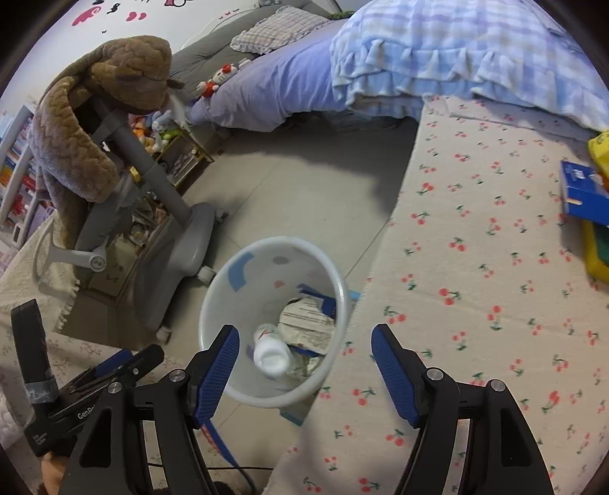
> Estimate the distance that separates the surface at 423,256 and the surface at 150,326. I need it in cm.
94.8 cm
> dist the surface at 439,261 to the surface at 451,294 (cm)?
2.9 cm
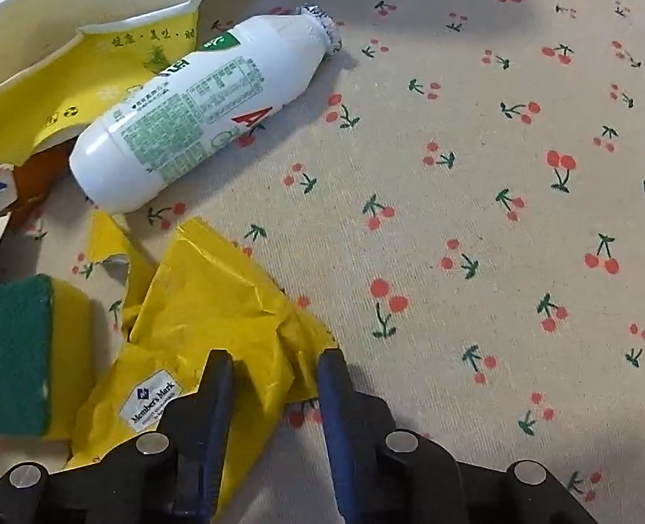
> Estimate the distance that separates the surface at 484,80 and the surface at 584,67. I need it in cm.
5.4 cm
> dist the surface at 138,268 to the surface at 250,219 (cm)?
4.5 cm
